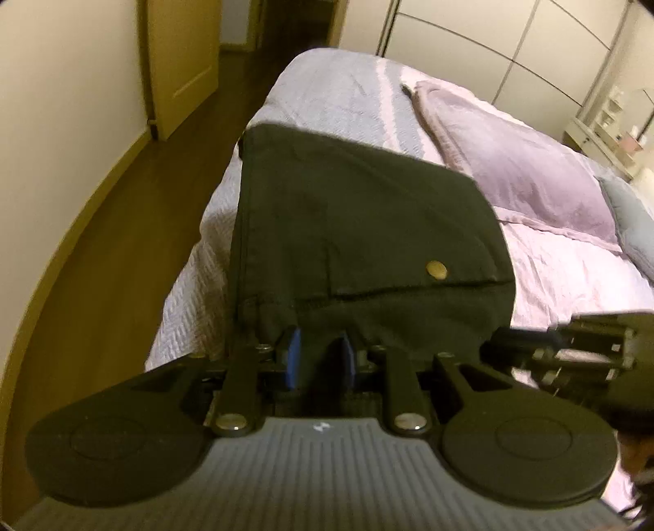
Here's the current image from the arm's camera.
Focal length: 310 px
Question: How far is the spot at pixel [86, 214] away from the spot at pixel [211, 130], in millimetres?
Answer: 701 mm

Question: What is the depth value of the spot at pixel [334, 340], in millimetres?
Answer: 157 mm

Question: Depth of the spot at pixel [293, 427] from the viewer, in millimetres?
Answer: 60 mm

